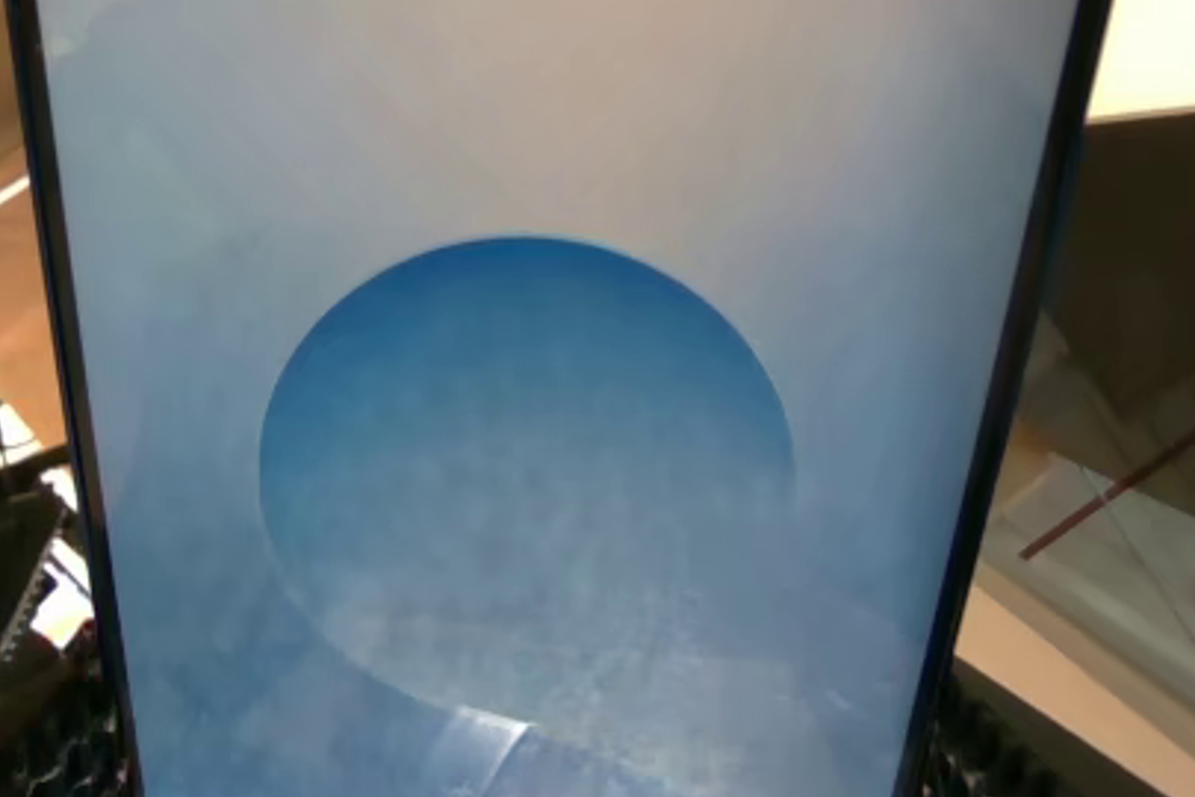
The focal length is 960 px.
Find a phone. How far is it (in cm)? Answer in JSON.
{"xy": [556, 131], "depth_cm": 7.7}
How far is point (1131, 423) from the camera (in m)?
1.014
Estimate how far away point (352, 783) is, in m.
0.098
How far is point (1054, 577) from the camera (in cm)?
269.0
